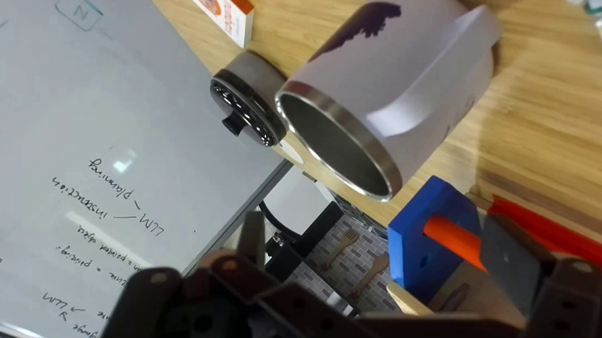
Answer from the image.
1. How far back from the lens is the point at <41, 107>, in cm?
around 111.6 cm
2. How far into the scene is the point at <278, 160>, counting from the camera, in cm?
around 158.0 cm
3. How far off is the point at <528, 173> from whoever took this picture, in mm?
around 296 mm
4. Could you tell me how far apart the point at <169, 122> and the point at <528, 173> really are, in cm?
around 119.4 cm
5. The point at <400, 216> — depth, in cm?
around 32.0 cm
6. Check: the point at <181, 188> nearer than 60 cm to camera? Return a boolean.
false
